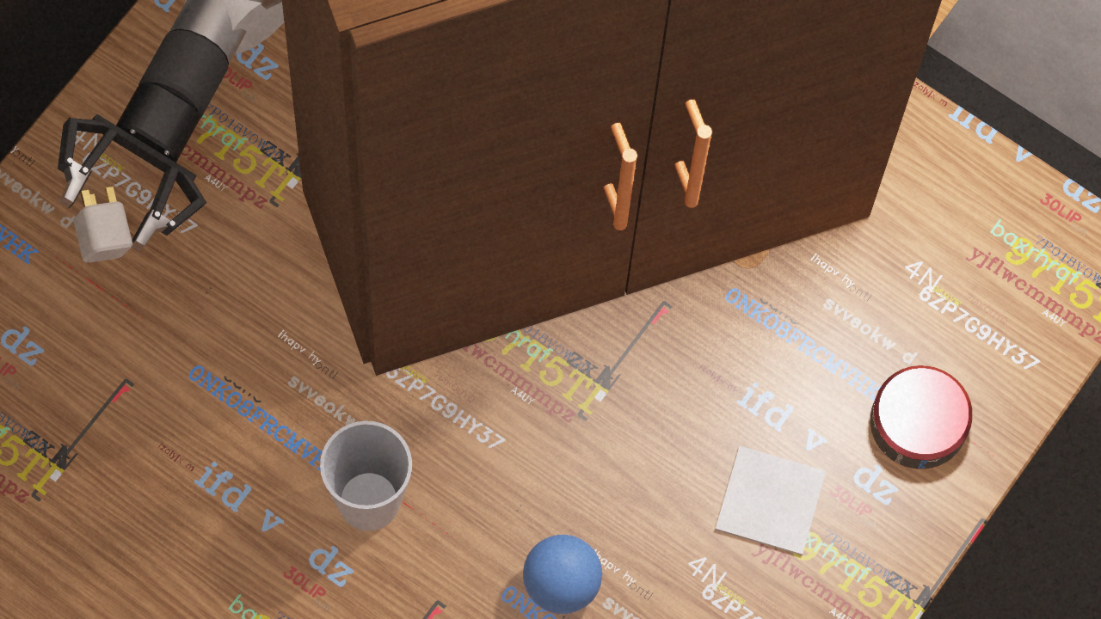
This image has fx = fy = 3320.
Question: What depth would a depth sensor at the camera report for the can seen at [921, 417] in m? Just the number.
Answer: 2.84

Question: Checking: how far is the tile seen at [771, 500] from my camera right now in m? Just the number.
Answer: 2.84

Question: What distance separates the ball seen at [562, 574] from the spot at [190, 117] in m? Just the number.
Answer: 0.51

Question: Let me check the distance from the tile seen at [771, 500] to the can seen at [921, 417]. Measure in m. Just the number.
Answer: 0.15

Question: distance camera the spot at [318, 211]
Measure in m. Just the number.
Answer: 2.83

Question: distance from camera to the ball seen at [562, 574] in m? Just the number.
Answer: 2.75

